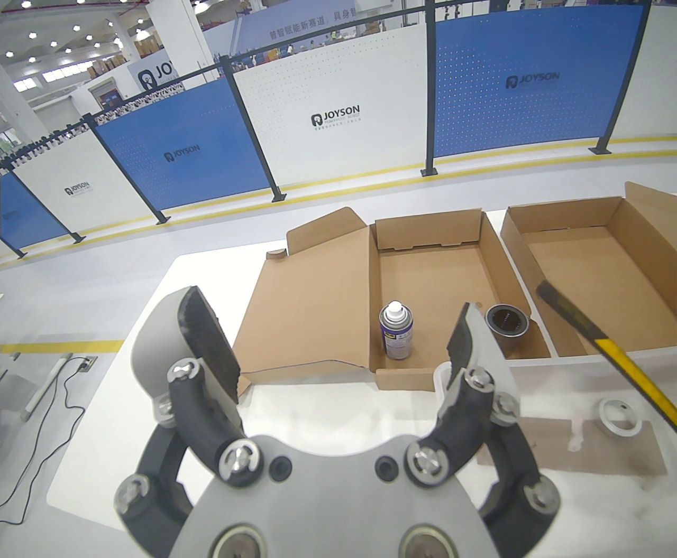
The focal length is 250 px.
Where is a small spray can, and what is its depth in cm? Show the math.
Location: (398, 333)
Endpoints: (380, 330), (413, 330)
Span in pixels = 413 - 380 = 33 px
True span ≈ 4.3 cm
Depth = focal length × true span / span in pixels = 250 × 4.3 / 33 = 32.6 cm
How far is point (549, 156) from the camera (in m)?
2.027
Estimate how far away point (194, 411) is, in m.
0.072
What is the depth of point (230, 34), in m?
1.925
